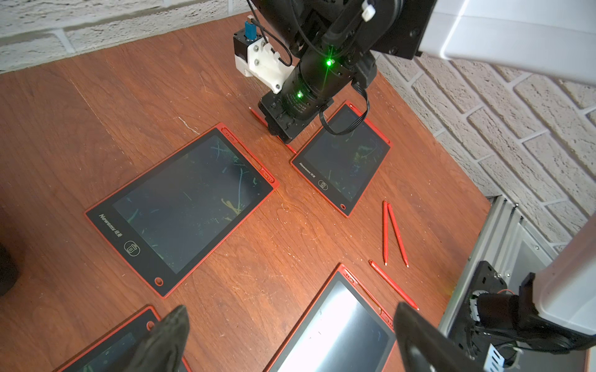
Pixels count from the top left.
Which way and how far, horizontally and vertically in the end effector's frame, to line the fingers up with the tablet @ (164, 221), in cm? Left by 17.7 centimetres / down by 7.6 centimetres.
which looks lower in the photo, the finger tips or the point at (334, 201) The finger tips.
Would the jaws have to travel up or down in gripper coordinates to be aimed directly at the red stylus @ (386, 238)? Down.
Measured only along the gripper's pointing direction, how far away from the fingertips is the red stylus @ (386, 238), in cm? 24.4 centimetres.
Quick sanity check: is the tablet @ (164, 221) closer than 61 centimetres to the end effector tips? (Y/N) Y.
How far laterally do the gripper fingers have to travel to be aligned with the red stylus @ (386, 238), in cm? Right by 16.9 centimetres.
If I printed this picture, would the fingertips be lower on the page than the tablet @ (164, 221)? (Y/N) Y.
